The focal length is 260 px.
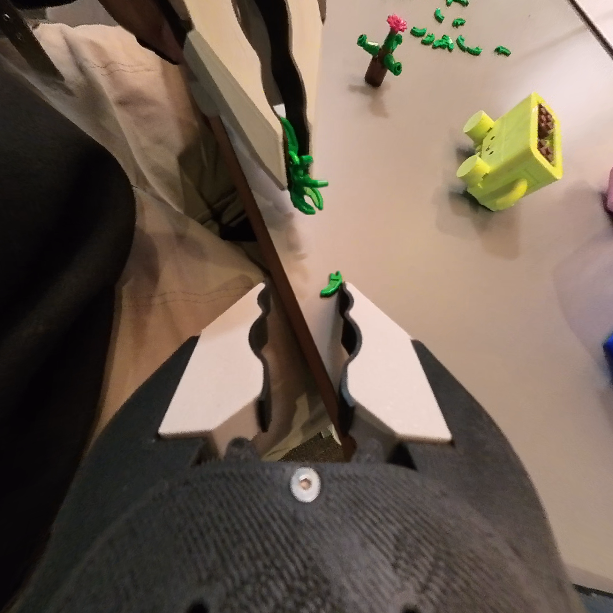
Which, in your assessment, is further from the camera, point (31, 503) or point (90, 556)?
point (31, 503)

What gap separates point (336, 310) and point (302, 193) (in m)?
0.066

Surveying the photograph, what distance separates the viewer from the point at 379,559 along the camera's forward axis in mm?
41

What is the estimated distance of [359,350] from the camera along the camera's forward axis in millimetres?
88

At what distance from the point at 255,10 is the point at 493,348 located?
224 millimetres

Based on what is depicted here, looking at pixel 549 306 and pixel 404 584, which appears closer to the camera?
pixel 404 584

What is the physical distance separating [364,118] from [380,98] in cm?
3.1

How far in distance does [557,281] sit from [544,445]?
12.2cm

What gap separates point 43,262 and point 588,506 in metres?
0.309

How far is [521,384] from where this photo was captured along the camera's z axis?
165mm

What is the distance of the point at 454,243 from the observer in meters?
0.186

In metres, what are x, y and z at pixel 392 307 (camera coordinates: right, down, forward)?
(0.054, 0.000, 0.160)

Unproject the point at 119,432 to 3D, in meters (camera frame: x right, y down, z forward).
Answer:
(-0.045, 0.031, 0.062)

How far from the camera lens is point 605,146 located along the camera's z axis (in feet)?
0.876

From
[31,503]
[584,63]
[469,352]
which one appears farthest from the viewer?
[584,63]

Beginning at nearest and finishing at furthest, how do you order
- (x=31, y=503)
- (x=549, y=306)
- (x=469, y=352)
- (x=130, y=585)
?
(x=130, y=585)
(x=31, y=503)
(x=469, y=352)
(x=549, y=306)

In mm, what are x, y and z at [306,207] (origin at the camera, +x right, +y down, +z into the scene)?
(0, -54, 139)

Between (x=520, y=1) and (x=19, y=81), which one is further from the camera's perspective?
(x=520, y=1)

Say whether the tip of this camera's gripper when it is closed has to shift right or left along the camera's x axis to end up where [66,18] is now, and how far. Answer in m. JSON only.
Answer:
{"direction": "left", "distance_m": 0.226}

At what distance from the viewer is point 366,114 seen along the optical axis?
202 millimetres

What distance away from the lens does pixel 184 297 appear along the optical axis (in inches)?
7.01

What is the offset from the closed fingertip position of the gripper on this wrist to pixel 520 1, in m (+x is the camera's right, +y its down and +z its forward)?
(0.262, -0.360, 0.163)

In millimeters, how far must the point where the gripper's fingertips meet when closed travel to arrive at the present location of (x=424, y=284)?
80

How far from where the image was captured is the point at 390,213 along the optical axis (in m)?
0.181

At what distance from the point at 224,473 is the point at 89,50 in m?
0.319

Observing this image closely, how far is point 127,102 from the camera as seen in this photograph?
0.210 metres

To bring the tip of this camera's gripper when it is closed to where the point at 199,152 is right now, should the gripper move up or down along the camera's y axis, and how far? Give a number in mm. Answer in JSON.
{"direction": "up", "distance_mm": 133}
